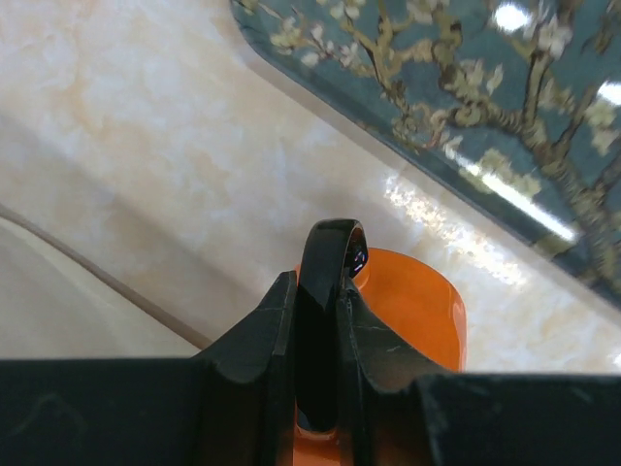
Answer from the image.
Of the two, the spot at (x=96, y=337) and the spot at (x=565, y=34), the one nearest the camera is the spot at (x=565, y=34).
The camera is separated from the spot at (x=579, y=294) by 24cm.
The spot at (x=49, y=306) is at a depth of 24cm.
The estimated distance from the spot at (x=579, y=294) to the spot at (x=256, y=188) is 20cm.
The range from the camera to the spot at (x=256, y=188) is 25cm.
The spot at (x=401, y=114) sits 23cm from the camera.
